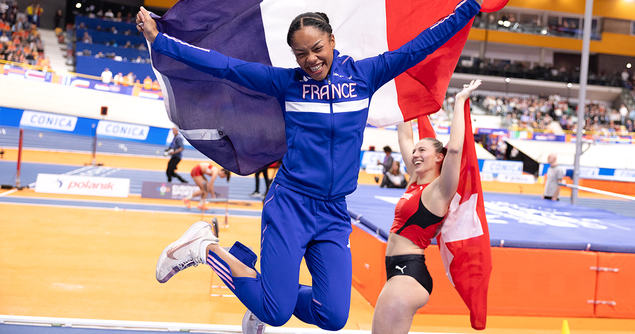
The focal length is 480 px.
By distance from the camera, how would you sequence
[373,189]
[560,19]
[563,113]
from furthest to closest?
1. [560,19]
2. [563,113]
3. [373,189]

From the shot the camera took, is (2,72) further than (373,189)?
Yes

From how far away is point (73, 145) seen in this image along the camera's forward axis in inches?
722

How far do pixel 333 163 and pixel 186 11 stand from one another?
1539 mm

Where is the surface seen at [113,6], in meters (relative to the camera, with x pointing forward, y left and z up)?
(29.88, 12.82, 10.06)

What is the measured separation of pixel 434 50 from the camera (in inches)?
109

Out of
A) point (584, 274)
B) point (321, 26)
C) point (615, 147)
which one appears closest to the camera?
point (321, 26)

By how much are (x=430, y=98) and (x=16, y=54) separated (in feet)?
76.2

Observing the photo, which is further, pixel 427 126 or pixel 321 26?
pixel 427 126

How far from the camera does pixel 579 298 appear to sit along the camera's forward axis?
195 inches

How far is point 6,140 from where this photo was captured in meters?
17.4

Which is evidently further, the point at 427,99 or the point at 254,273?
the point at 427,99

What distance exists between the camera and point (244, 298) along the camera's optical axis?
103 inches

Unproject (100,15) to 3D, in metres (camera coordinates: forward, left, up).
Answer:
(27.72, 12.63, 8.81)

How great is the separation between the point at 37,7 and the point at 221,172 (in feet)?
74.0

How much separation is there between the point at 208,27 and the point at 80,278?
352 centimetres

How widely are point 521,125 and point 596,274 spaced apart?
25232mm

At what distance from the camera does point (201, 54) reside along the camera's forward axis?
8.41ft

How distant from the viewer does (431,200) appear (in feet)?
10.3

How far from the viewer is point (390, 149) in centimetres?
1217

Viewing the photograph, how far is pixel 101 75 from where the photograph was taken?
22641 mm

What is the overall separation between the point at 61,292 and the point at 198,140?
2774 millimetres

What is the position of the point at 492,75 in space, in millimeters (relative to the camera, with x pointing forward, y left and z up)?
(32125, -11854, 6168)
